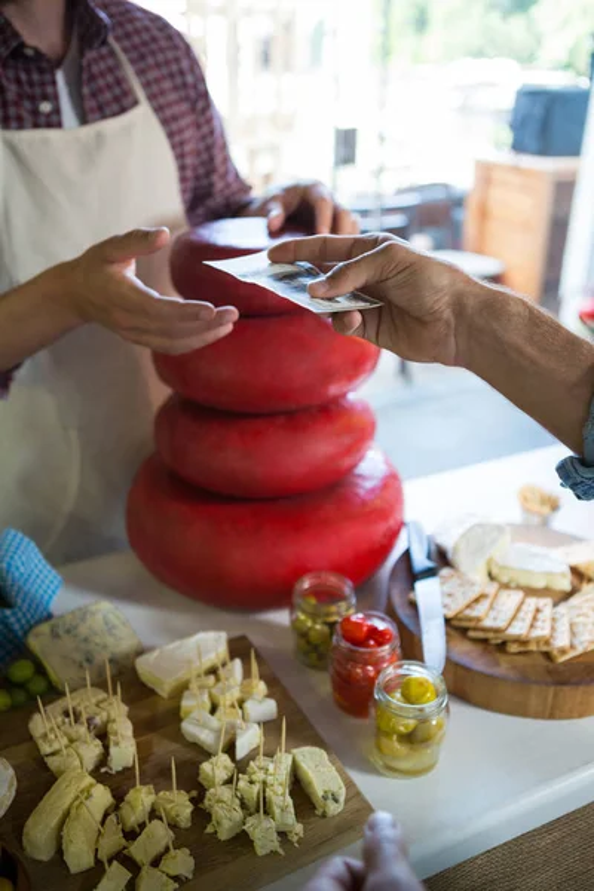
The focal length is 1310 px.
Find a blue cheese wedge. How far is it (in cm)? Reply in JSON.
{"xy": [85, 645], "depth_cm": 112.4}
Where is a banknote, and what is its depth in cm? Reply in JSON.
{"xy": [290, 282], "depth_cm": 104.0}
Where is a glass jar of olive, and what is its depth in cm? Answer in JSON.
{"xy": [409, 719], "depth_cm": 101.2}
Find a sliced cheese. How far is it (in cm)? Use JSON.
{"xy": [54, 814], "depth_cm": 96.2}
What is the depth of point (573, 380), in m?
1.074
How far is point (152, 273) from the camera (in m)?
1.383
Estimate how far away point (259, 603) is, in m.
1.210
